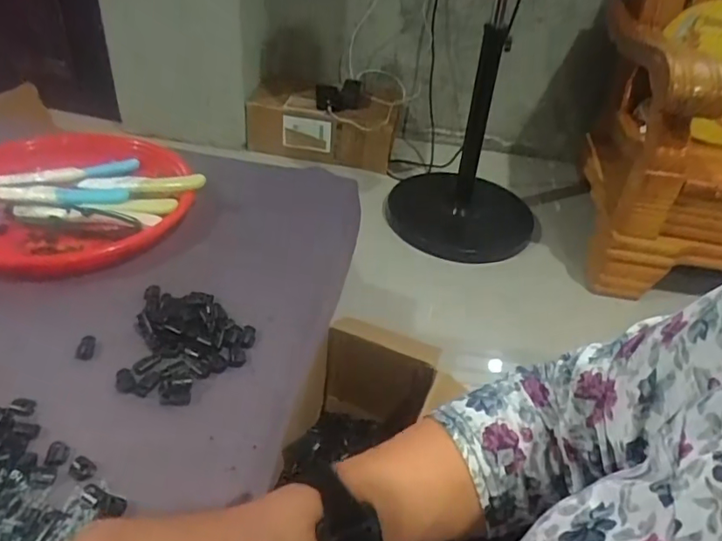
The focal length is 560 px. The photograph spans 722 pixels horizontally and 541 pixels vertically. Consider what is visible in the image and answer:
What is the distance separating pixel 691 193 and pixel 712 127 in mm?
374

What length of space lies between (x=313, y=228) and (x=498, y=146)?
1.650 metres

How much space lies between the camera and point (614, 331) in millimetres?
1676

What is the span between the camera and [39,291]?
1.683 feet

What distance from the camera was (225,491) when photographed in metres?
0.375

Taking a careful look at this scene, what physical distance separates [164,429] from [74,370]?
0.099 meters

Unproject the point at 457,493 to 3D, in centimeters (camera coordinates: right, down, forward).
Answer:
(5.4, 12.5, 31.6)

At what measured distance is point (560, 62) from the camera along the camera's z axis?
2139 mm

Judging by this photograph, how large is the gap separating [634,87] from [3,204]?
1846mm

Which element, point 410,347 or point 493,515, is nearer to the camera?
point 493,515

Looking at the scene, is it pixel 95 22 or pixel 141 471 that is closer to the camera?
pixel 141 471

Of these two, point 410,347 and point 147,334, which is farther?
point 410,347

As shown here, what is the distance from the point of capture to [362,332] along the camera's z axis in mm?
961

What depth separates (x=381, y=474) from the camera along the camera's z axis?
30.6 cm

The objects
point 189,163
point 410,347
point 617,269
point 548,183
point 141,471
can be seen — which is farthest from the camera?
point 548,183

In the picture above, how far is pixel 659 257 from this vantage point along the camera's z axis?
1.452 meters

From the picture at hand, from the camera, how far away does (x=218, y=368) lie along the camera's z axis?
1.502ft

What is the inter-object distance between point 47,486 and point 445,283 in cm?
127.2

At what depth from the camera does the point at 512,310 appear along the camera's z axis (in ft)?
5.231

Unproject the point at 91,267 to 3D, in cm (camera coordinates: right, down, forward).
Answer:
(-26.3, -0.3, 54.8)

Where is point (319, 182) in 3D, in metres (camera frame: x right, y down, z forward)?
(-0.056, -0.117, 0.749)

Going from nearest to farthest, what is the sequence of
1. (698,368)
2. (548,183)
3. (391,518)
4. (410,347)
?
(698,368) < (391,518) < (410,347) < (548,183)

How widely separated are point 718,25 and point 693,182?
0.702 m
